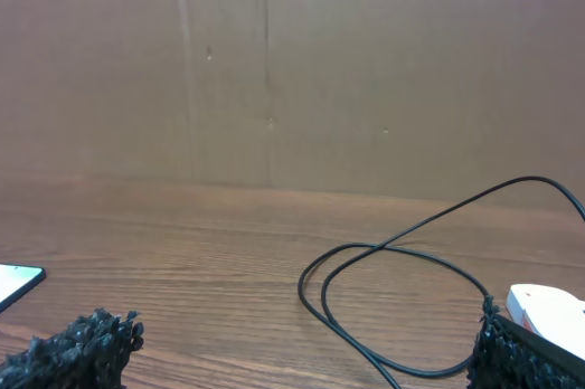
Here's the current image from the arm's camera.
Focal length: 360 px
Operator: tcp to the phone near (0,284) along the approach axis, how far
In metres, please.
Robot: Something like 0.242 metres.
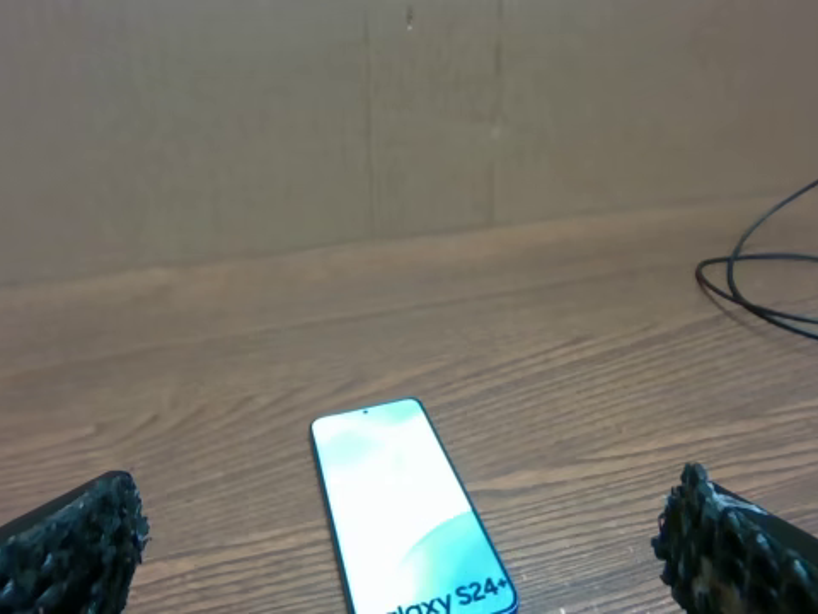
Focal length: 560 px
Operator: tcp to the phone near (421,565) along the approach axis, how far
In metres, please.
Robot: Something like 0.114 metres.
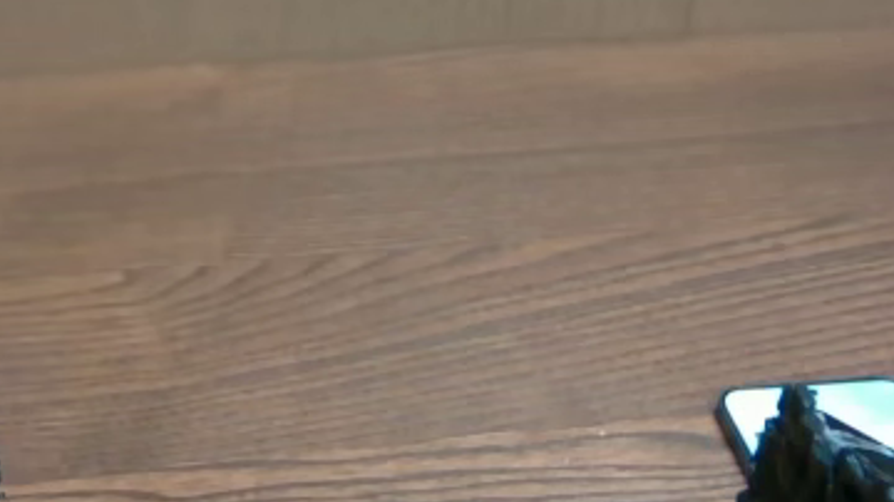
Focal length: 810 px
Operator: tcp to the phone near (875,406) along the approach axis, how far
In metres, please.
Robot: Something like 0.158 metres.
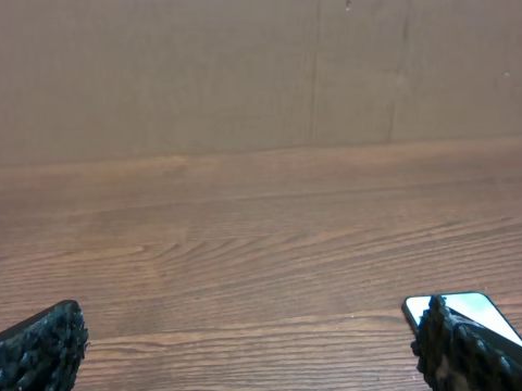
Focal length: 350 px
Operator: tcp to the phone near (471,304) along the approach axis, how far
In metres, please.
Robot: Something like 0.157 metres.
